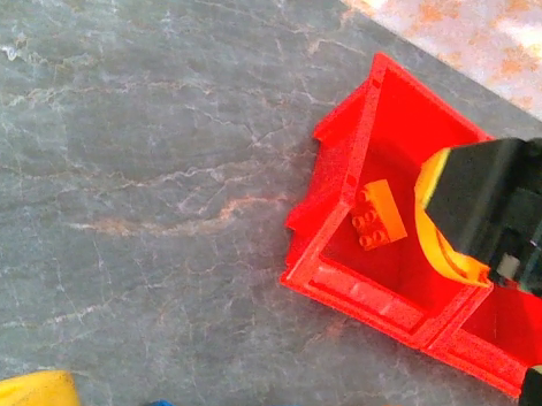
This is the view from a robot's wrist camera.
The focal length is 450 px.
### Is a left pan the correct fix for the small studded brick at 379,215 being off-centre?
No

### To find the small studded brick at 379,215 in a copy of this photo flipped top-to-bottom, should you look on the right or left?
Right

